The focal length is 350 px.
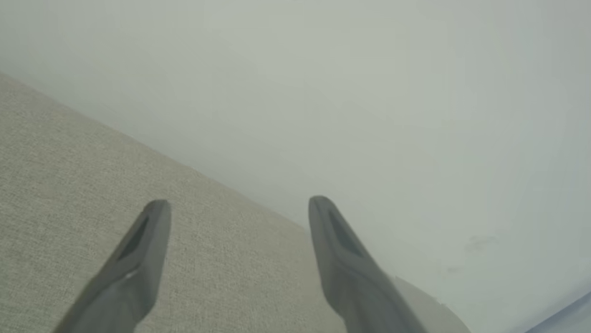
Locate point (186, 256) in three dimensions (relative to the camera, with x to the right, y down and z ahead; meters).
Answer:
(-0.097, 0.080, 0.301)

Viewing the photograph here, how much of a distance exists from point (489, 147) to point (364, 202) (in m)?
0.270

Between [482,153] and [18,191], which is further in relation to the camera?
[482,153]

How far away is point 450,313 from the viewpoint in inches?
27.35

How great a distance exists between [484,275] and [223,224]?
86.1 centimetres

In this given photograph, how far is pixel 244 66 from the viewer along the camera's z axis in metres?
0.559

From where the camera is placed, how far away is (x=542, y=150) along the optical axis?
78.7 cm

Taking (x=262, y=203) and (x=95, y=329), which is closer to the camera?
(x=95, y=329)

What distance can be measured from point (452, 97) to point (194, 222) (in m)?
0.533

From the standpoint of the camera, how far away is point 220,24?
52.2cm

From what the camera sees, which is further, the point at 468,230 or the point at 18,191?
the point at 468,230

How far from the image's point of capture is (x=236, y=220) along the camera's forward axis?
404 mm

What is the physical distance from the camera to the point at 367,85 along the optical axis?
0.622 meters

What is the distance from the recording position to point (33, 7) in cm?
45.4

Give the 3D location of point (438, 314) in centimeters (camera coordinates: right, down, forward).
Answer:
(25.0, 26.1, 63.3)

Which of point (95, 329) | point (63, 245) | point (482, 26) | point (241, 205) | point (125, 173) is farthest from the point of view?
point (482, 26)

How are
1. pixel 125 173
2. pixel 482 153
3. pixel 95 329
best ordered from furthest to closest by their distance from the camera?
pixel 482 153, pixel 125 173, pixel 95 329

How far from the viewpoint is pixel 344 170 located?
0.700m

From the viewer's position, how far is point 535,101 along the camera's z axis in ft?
2.360

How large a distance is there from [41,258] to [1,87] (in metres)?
0.225

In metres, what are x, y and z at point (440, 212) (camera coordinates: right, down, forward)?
(0.319, 0.104, 0.815)

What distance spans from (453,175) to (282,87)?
41.9 cm

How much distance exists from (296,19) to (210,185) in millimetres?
286
